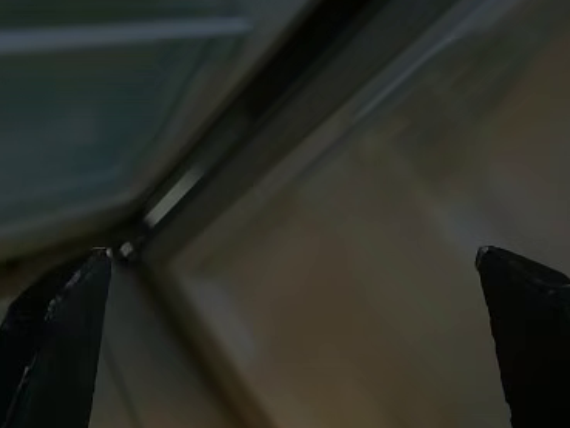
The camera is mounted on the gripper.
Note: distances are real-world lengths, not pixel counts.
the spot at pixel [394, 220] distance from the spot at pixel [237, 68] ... 15.8 centimetres
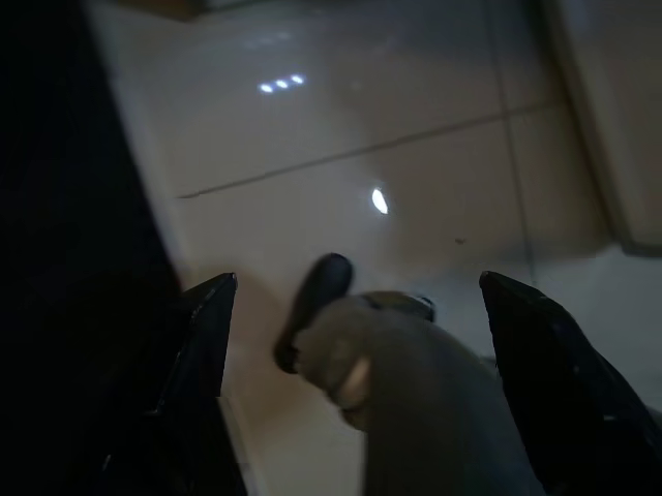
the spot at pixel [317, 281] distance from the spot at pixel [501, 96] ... 42.5 centimetres
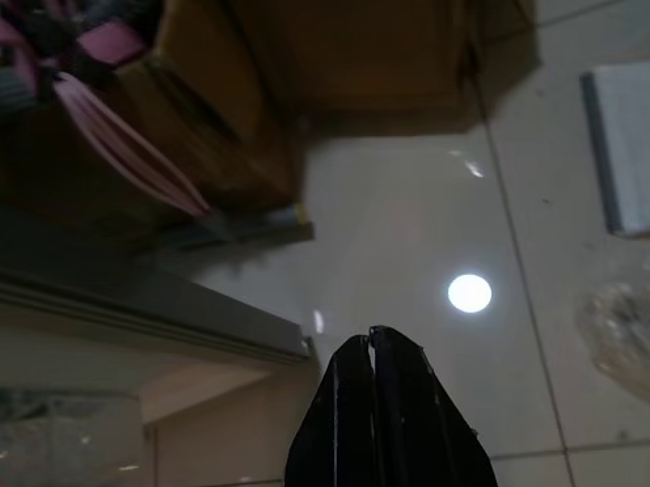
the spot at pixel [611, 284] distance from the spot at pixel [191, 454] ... 62.0 centimetres
